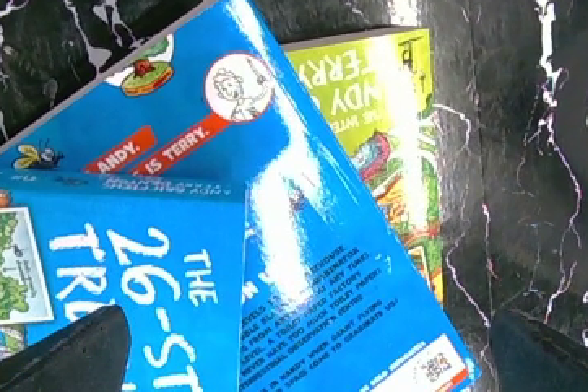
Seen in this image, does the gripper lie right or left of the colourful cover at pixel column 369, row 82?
left
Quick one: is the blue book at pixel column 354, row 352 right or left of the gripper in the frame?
right
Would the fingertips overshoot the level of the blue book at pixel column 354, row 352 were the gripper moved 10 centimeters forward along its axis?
Yes.
